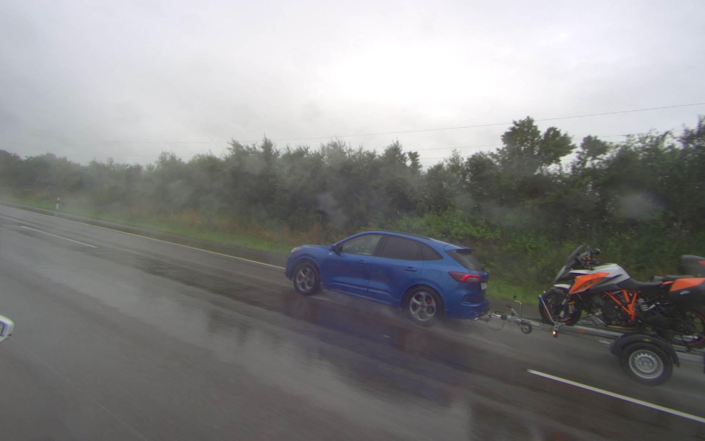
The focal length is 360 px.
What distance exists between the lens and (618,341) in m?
5.33

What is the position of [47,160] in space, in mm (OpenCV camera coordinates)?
(-37341, -8253, 44201)

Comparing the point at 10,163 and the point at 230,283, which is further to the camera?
the point at 10,163

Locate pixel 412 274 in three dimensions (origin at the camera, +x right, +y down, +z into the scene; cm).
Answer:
(107, 78, 666)

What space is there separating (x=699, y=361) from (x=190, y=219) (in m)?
27.6

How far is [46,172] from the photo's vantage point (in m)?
43.5

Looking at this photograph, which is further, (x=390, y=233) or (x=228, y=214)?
(x=228, y=214)

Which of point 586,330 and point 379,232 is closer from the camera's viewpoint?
point 586,330

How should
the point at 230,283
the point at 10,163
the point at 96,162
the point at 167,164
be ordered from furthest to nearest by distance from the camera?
the point at 10,163 > the point at 96,162 > the point at 167,164 > the point at 230,283

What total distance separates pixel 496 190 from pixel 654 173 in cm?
669

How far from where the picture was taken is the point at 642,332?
5738 millimetres

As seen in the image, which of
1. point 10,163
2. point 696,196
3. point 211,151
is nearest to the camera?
point 696,196

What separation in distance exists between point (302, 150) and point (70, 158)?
36.7 metres

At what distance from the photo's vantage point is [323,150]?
1005 inches

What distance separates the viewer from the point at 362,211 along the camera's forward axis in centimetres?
2088

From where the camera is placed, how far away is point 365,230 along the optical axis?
20.3 m

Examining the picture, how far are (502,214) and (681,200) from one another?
6812 millimetres

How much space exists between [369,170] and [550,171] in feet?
32.2

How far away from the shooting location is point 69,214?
28489 mm

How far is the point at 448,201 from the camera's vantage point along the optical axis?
68.2ft

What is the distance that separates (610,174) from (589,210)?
1693mm

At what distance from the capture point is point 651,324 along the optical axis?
509 cm

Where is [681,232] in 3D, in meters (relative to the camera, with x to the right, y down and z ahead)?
(12.50, 0.06, 13.83)
